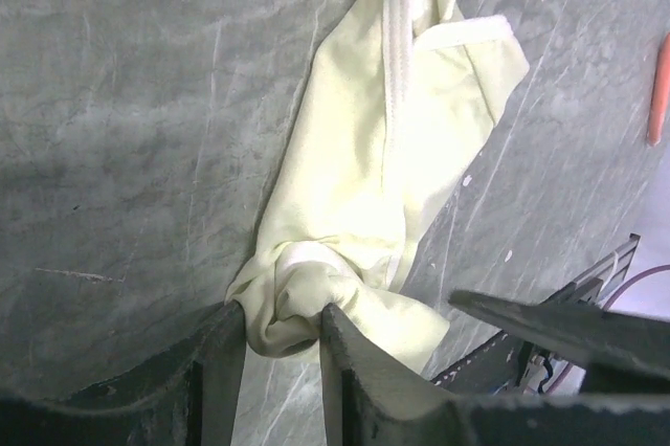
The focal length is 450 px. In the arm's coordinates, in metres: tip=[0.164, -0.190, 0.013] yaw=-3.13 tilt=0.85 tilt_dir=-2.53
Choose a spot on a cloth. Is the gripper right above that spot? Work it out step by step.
Cloth: at (419, 68)
Spot straight below the gripper: (277, 306)
Gap right in the picture: about 0.063 m
Gap up in the picture: about 0.071 m
Picture right, in the arm's axes = (cos(yaw), sin(yaw)) = (cos(-3.13), sin(-3.13)) = (-1.000, -0.012)
Picture up, in the arm's axes = (-sin(yaw), cos(yaw)) = (0.012, -1.000)
Move = gap right * picture right + gap up * picture up = 0.063 * (-1.000, -0.012) + 0.071 * (0.012, -1.000) = (-0.062, -0.072) m
New position = tip + move = (0.164, -0.190) + (-0.062, -0.072) = (0.102, -0.262) m
Distance to move = sqrt((-0.062)^2 + (-0.072)^2) = 0.095 m
Lined up (within 0.02 m)? 0.095 >= 0.02, so no
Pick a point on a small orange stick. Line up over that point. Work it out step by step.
Small orange stick: at (668, 47)
Spot straight below the gripper: (277, 306)
Gap right in the picture: about 0.430 m
Gap up in the picture: about 0.077 m
Picture right, in the arm's axes = (cos(yaw), sin(yaw)) = (cos(-3.13), sin(-3.13)) = (-1.000, -0.012)
Picture up, in the arm's axes = (-sin(yaw), cos(yaw)) = (0.012, -1.000)
Move = gap right * picture right + gap up * picture up = 0.430 * (-1.000, -0.012) + 0.077 * (0.012, -1.000) = (-0.429, -0.082) m
New position = tip + move = (0.164, -0.190) + (-0.429, -0.082) = (-0.265, -0.272) m
Distance to move = sqrt((-0.429)^2 + (-0.082)^2) = 0.437 m
Lined up already (within 0.02 m)? 0.437 >= 0.02, so no
